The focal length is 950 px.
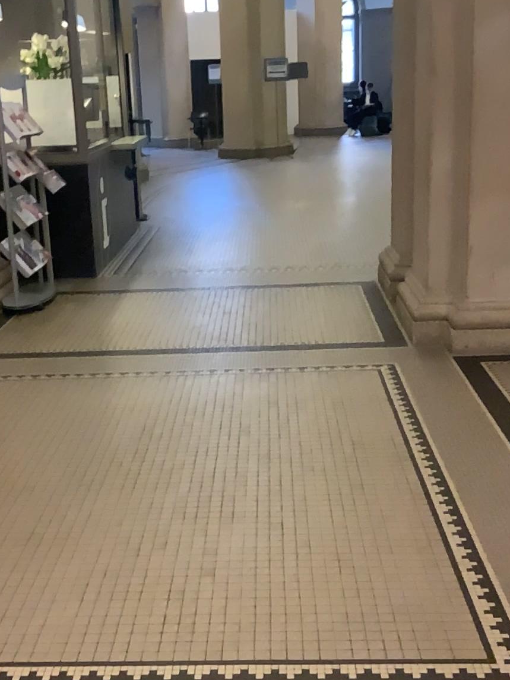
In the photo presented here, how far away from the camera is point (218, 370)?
16.2 ft

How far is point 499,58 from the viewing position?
4894 mm

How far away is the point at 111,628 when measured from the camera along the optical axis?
2.68 metres

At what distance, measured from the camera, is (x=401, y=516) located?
331 centimetres

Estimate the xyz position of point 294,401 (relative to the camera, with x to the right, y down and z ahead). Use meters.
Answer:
(0.18, 0.29, 4.47)

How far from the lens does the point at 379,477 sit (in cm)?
363

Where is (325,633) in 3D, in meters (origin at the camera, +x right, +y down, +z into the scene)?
(0.19, 0.80, 2.65)

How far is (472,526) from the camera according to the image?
3219 millimetres

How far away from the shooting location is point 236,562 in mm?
3035

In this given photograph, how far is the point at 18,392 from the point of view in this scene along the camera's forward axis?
467cm

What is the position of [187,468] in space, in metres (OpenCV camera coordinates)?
(-0.27, 0.50, 3.75)

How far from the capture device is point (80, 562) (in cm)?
305
